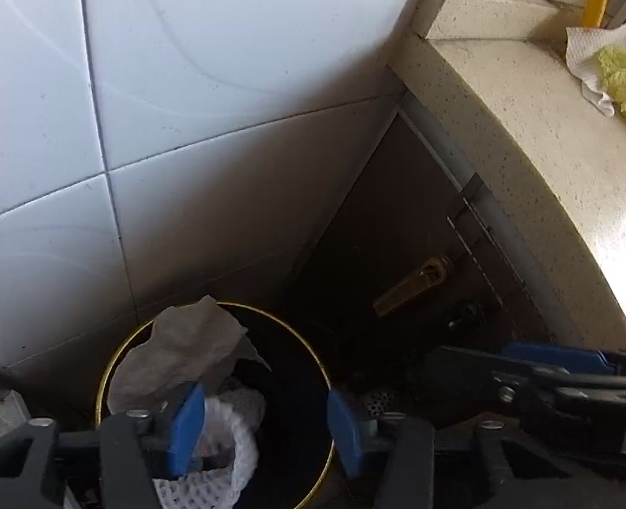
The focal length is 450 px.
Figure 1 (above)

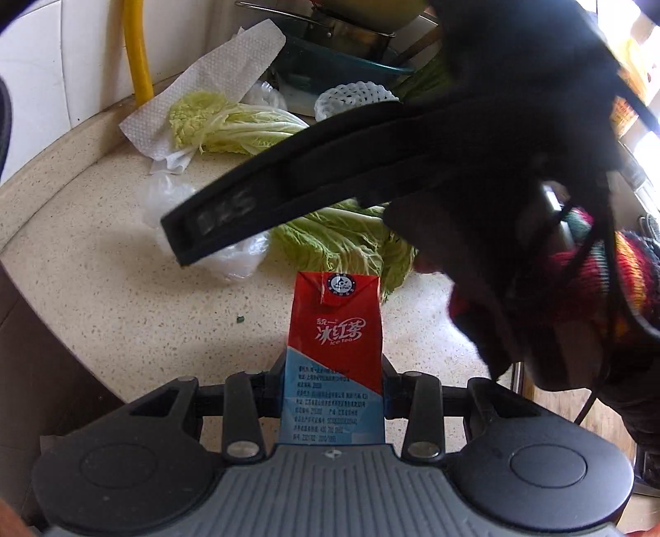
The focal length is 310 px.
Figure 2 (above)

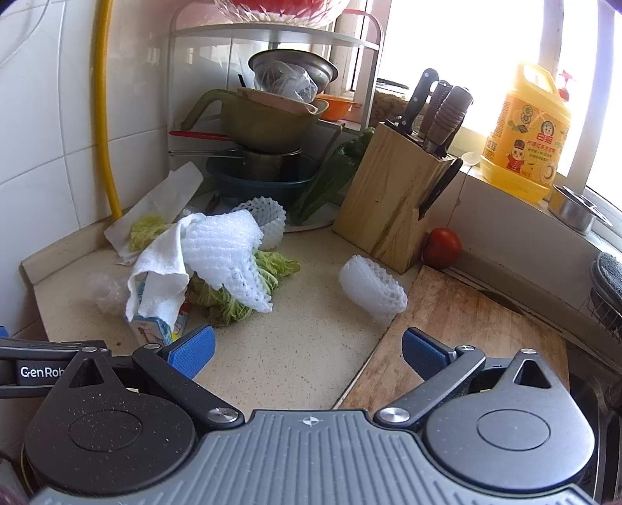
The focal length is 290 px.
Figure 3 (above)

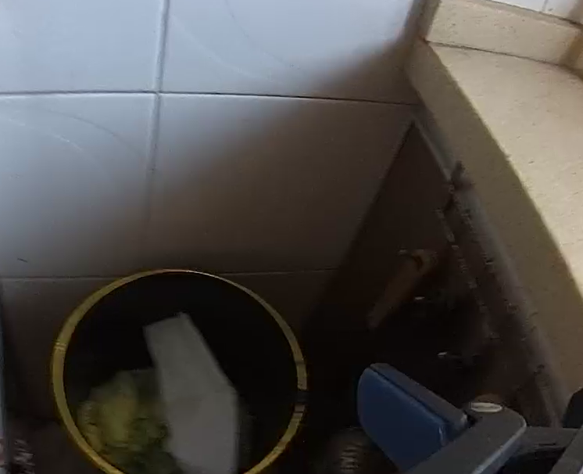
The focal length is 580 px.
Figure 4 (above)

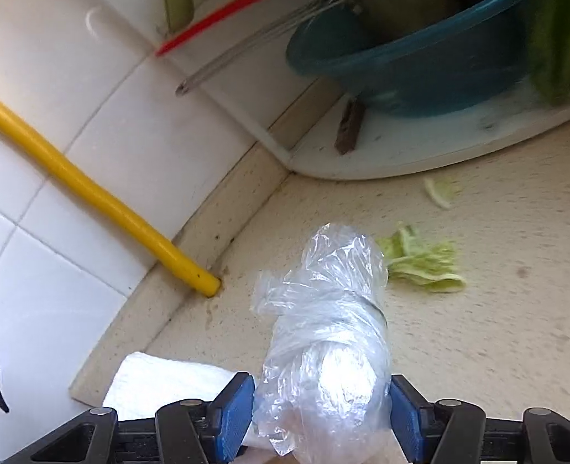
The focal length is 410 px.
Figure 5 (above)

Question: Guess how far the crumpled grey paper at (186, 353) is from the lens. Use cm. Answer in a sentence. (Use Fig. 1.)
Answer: It's about 42.8 centimeters away.

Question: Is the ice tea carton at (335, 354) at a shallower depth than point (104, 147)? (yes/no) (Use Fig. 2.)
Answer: Yes

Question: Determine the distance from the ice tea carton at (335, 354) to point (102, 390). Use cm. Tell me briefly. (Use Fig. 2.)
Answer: About 14.7 centimeters apart.

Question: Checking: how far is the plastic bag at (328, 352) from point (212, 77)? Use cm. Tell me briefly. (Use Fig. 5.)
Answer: Close to 24.8 centimeters.

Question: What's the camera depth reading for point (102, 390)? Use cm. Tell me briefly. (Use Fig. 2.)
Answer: About 13.9 centimeters.

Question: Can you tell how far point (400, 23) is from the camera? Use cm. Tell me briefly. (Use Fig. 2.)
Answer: Depth: 28.9 centimeters.

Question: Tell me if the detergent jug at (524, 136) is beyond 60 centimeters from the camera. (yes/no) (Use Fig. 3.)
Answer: No

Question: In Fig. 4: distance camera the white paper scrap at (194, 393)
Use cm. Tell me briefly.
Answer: Depth: 63.9 centimeters.

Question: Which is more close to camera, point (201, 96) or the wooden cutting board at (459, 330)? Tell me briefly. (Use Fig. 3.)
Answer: Closer: the wooden cutting board at (459, 330)

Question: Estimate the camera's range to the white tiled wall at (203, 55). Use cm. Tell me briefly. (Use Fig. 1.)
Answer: Maybe 21.2 centimeters.

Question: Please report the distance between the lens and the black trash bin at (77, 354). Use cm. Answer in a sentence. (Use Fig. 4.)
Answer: The depth is 59.4 centimeters.

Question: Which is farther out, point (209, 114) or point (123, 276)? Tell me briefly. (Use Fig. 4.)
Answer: Probably point (123, 276).

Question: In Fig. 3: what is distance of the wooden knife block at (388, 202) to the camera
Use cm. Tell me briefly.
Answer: 43.5 centimeters or so.

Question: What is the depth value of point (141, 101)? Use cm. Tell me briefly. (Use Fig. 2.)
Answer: Estimated at 20.6 centimeters.

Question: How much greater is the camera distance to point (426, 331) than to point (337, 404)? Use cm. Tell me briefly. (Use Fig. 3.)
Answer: Roughly 8.2 centimeters farther from the camera.

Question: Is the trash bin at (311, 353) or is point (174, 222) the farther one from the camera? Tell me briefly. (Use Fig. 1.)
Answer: Probably the trash bin at (311, 353).

